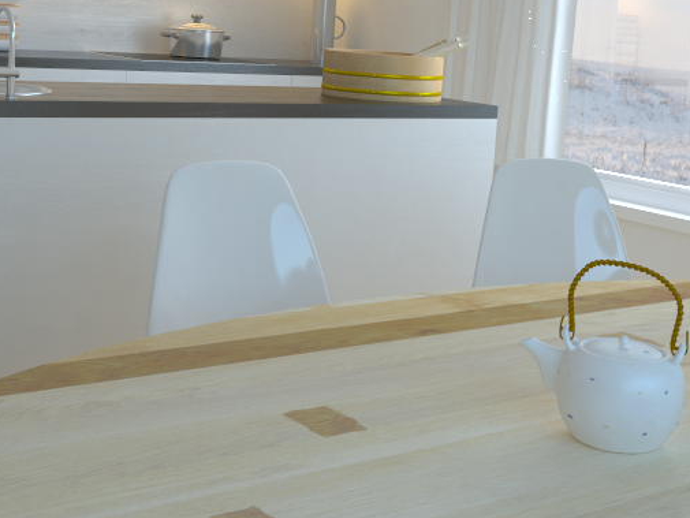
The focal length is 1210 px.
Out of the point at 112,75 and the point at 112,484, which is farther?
the point at 112,75

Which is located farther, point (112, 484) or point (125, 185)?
point (125, 185)

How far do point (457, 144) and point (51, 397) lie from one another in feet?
7.56

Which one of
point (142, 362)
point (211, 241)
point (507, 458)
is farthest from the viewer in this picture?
point (211, 241)

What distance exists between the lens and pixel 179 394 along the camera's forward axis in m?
1.51

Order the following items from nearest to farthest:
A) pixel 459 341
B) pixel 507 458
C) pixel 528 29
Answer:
pixel 507 458, pixel 459 341, pixel 528 29

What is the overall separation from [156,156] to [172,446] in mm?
1779

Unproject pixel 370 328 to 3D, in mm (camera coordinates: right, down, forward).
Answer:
(40, 105, 1869)

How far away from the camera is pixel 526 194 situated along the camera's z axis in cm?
276

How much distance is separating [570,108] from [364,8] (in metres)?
1.40

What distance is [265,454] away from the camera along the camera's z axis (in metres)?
1.33

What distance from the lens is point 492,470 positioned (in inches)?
52.2

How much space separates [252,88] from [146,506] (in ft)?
8.75

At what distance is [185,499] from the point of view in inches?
47.4

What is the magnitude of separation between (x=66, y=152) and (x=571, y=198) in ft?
3.93

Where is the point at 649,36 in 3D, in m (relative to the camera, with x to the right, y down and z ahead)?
(1.18, -0.86, 4.57)

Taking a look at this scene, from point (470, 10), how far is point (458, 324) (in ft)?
11.2

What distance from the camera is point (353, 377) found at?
1.62 meters

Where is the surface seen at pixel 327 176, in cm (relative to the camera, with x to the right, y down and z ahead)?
(-5, -23, 336)

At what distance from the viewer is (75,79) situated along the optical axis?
4.77 meters

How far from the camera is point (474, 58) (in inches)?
202

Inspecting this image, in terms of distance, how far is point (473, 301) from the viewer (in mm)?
2087

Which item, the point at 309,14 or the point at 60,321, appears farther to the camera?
the point at 309,14
